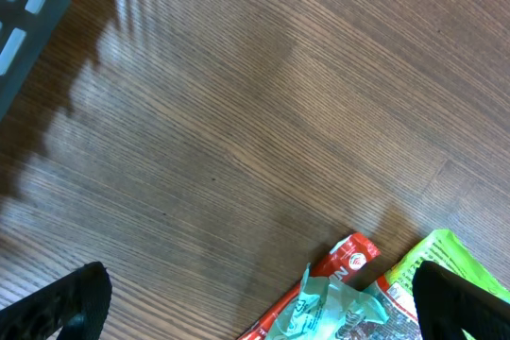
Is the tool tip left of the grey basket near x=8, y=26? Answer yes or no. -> No
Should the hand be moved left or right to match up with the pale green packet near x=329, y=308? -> Right
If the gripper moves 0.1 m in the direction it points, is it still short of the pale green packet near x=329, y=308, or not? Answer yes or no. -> No
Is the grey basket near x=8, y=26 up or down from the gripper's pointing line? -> Up
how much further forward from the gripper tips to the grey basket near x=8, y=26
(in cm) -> 8.6 cm
